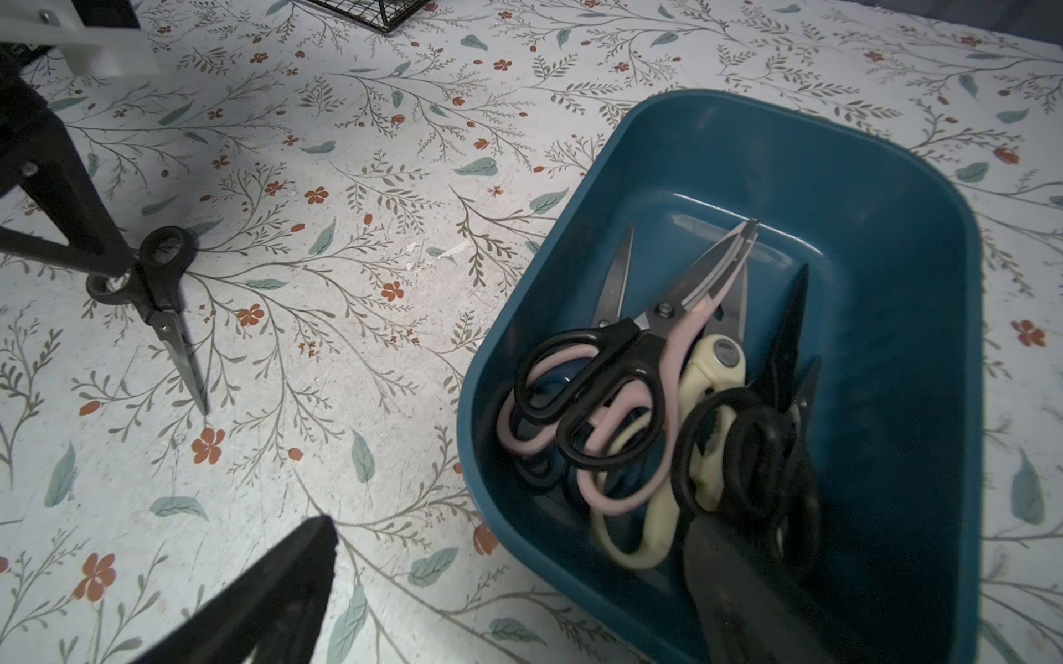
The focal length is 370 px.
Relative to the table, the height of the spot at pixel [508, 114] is 0.0 cm.
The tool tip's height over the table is 9.5 cm.
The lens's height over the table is 20.3 cm.
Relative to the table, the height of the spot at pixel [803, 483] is 2.4 cm.
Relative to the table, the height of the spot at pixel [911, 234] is 4.9 cm.
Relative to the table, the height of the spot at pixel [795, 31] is 0.0 cm.
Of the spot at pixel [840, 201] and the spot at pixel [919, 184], the spot at pixel [840, 201] is lower.
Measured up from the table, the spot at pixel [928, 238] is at 5.5 cm.
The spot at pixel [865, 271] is 2.3 cm above the table.
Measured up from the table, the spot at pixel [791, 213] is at 2.1 cm.
